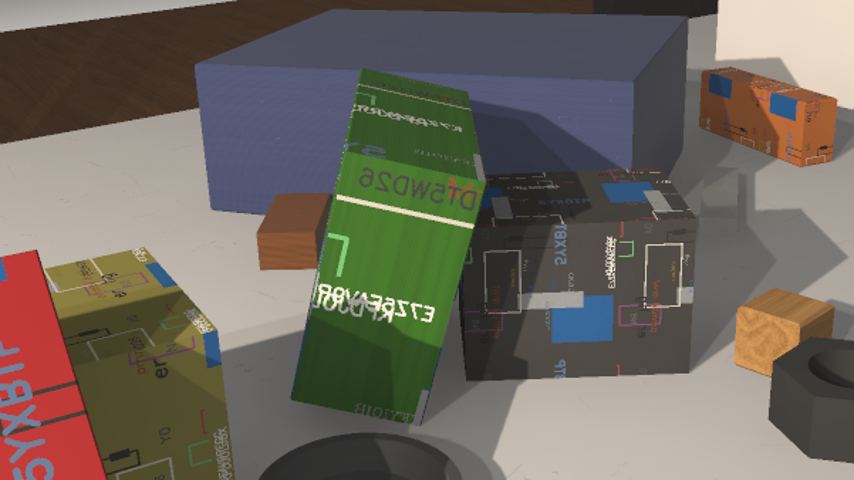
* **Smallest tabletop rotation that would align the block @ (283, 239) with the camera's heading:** 3°
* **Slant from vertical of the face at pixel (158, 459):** 0°
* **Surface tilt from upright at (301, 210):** 90°
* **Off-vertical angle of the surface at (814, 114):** 0°
